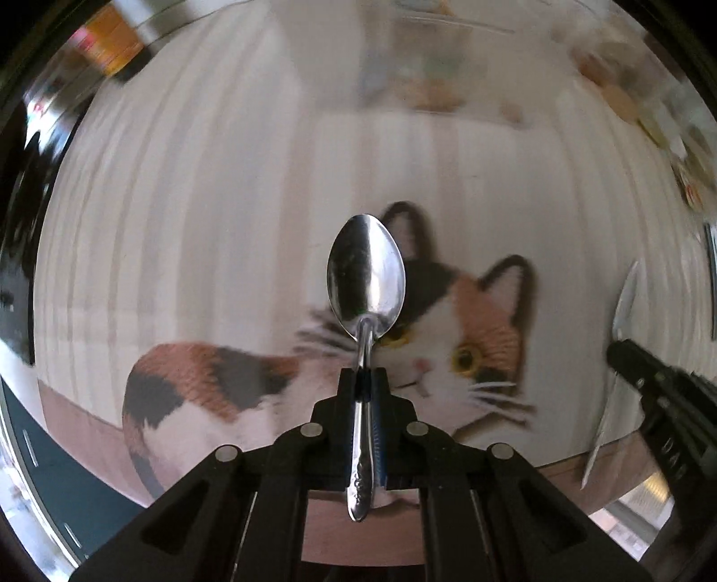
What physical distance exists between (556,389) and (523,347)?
0.047m

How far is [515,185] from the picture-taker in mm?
160

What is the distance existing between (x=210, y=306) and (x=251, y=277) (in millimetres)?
34

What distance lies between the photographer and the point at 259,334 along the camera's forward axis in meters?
0.157

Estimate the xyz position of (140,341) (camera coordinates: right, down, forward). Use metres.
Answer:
(-0.169, 0.028, 0.155)

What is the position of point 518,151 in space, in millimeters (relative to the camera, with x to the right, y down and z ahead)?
(121, -119, 160)

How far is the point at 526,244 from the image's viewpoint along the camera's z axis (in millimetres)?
159

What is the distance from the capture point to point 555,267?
0.158 metres

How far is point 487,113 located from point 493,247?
0.387 ft

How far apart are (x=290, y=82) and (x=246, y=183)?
0.341 ft

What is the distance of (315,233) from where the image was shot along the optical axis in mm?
162

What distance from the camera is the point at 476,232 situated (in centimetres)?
16.1

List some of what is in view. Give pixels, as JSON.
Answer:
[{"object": "steel spoon", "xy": [366, 278]}, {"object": "calico cat", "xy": [466, 323]}]

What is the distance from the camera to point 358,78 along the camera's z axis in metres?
0.163

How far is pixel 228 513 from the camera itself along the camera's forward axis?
0.041 meters
